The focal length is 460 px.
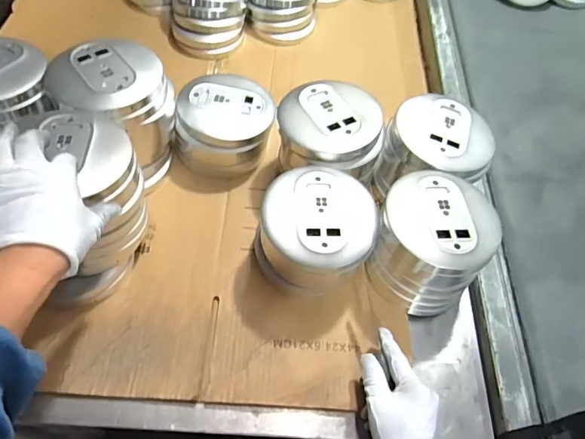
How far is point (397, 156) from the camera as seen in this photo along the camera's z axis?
1.958ft

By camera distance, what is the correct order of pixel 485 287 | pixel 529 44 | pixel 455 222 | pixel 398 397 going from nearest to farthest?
pixel 398 397 < pixel 455 222 < pixel 485 287 < pixel 529 44

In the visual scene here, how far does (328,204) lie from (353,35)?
0.51 m

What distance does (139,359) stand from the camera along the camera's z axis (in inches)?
20.25

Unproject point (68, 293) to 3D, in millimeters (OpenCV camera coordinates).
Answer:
(-258, 84, 527)

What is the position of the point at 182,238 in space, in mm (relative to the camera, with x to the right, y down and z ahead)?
(-142, 25, 592)

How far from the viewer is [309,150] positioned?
0.57 meters

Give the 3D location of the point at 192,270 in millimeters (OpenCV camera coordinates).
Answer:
(-125, 63, 572)

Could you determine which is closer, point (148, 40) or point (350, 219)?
point (350, 219)

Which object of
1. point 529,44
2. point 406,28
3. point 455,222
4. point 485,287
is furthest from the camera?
point 406,28

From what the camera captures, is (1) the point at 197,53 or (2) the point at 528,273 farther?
(1) the point at 197,53

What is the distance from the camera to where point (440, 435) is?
502mm

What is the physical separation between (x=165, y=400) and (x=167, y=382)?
0.061ft

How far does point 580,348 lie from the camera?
0.56 meters

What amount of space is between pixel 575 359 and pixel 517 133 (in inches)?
13.51

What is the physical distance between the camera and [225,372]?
1.685 feet

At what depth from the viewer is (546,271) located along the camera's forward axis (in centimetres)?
58.3

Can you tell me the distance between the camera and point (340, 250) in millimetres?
488

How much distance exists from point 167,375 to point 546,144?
2.049ft

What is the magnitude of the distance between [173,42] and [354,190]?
506 mm

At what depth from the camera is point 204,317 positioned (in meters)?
0.54

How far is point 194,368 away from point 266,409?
3.64 inches

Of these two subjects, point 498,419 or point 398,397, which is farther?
point 498,419
